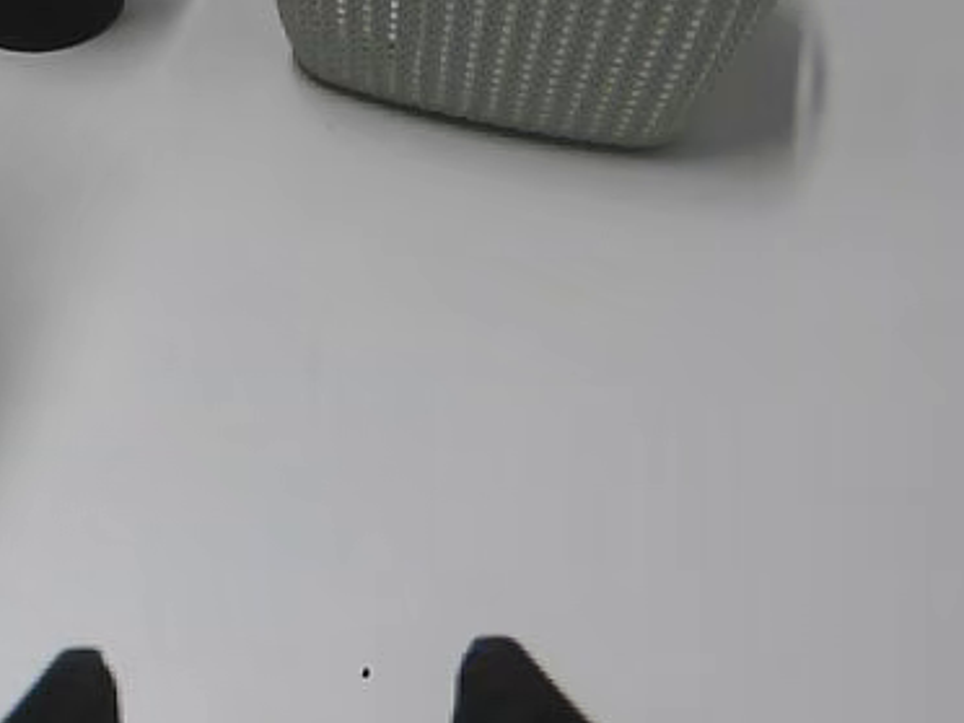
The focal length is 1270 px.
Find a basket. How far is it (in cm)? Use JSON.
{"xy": [545, 22], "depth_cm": 45.4}
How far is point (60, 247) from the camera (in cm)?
45.4
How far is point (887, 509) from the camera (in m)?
0.399
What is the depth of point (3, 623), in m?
0.364
